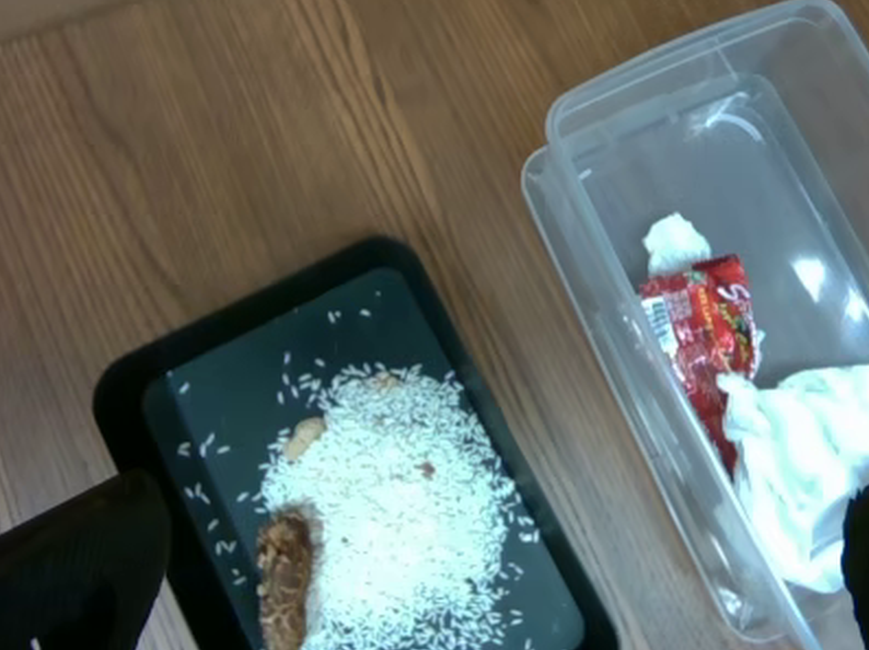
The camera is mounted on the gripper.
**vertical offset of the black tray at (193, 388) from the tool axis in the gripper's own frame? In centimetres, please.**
Down: 17.0 centimeters.

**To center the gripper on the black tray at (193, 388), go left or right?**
Left.

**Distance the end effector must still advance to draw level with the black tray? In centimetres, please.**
25.9 centimeters.

